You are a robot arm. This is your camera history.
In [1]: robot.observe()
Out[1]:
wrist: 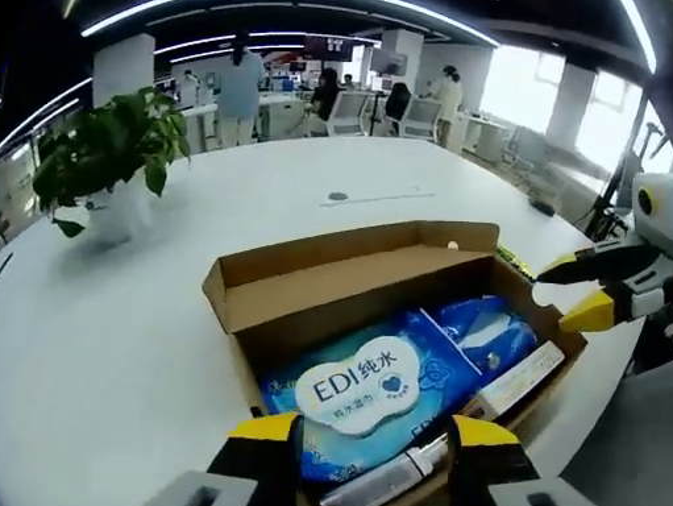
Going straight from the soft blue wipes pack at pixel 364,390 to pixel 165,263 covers 37.4 centimeters.
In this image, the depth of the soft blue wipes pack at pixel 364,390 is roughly 19.9 centimeters.
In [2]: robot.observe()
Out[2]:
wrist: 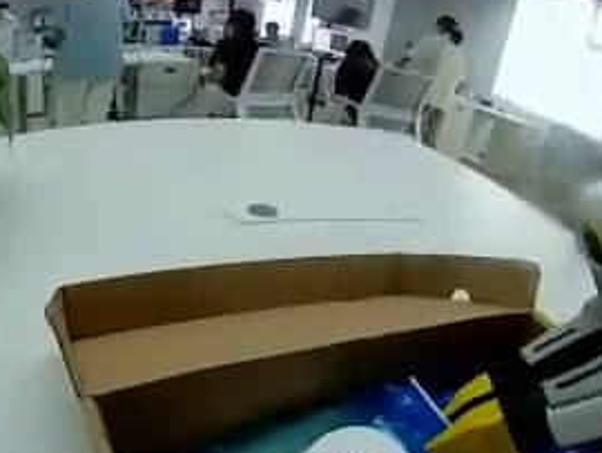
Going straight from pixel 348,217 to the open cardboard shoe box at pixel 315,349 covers 43.0 centimeters.
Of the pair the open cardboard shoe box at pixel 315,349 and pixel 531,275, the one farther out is pixel 531,275.
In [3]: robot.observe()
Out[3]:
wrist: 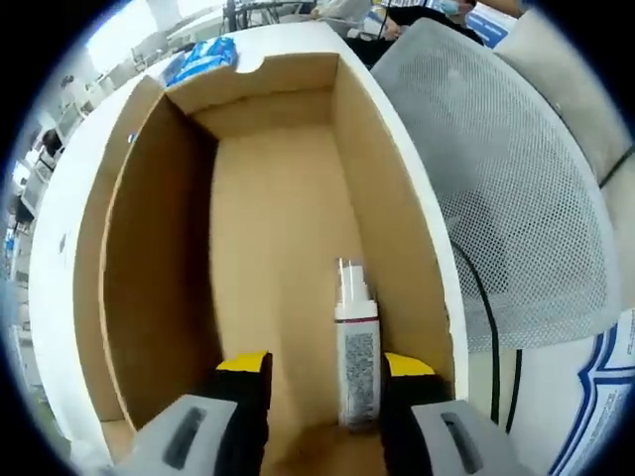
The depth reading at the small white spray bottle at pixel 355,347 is 11.7 centimeters.
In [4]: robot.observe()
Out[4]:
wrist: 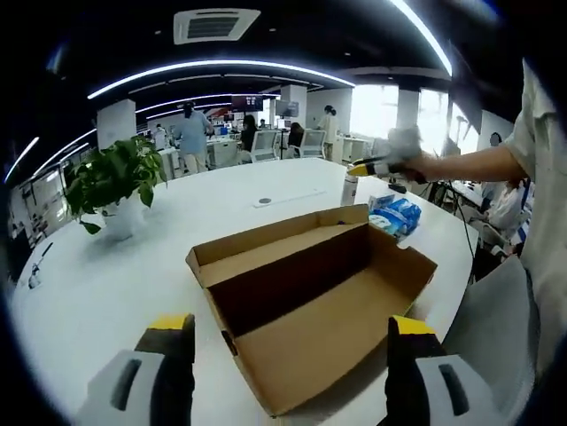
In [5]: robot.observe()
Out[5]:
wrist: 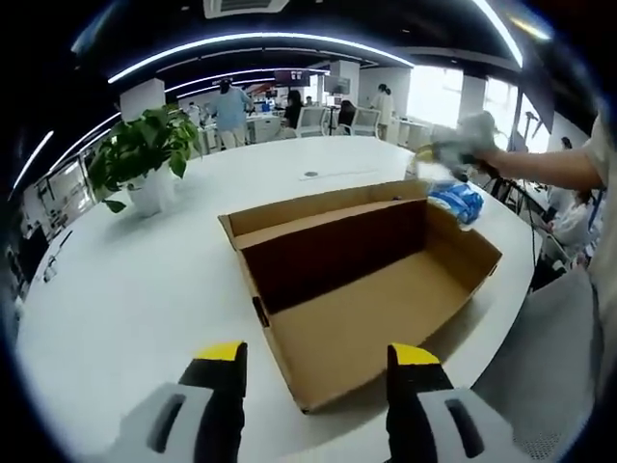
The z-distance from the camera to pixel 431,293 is 25.5 centimeters.
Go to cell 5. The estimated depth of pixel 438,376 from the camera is 6.9 centimeters.
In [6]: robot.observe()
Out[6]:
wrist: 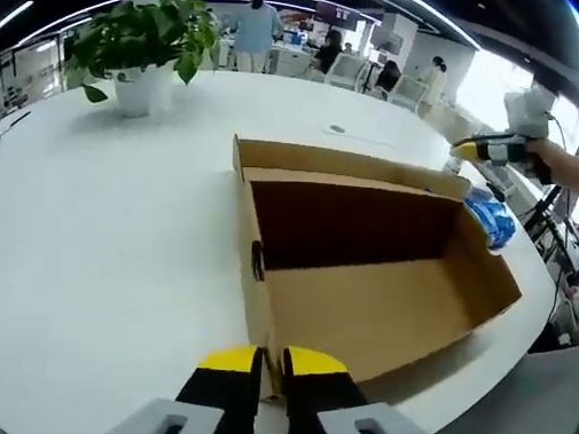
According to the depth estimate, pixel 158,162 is 33.1 centimeters from the camera.
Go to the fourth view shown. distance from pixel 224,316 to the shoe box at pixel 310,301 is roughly 13.5 centimeters
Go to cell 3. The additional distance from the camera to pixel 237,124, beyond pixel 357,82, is 6.7 centimeters.
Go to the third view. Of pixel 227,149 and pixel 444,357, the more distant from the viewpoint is pixel 227,149.
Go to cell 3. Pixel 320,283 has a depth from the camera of 15.3 centimeters.
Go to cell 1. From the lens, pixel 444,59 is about 450.9 centimeters away.
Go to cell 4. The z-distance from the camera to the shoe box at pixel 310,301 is 28.1 centimeters.
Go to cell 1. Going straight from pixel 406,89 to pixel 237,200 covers 301.7 centimeters.
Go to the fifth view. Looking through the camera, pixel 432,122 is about 355.6 centimeters away.
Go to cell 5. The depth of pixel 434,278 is 27.7 centimeters.
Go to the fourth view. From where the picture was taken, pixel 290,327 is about 24.1 centimeters away.
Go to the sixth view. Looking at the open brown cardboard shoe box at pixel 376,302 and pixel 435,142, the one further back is pixel 435,142.
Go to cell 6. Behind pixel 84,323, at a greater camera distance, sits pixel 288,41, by 426.7 centimeters.
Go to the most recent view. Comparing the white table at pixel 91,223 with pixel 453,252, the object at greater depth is pixel 453,252.
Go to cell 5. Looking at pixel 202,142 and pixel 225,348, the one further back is pixel 202,142.
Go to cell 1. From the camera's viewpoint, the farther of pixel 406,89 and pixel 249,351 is pixel 406,89.
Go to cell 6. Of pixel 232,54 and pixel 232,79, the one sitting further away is pixel 232,54.
